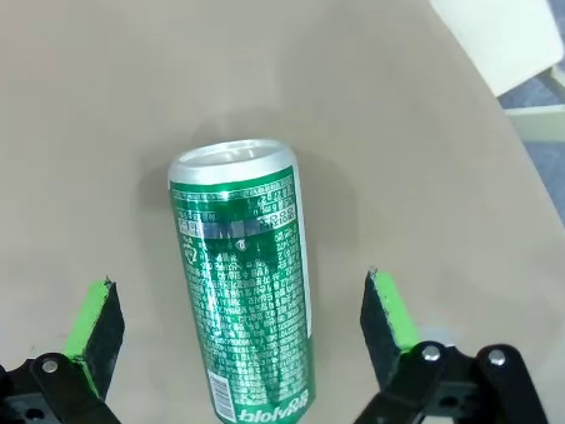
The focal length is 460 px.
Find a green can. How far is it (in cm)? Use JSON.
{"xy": [244, 278], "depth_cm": 17.6}
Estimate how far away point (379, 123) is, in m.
0.205
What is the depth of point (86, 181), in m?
0.227
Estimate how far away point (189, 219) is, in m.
0.177
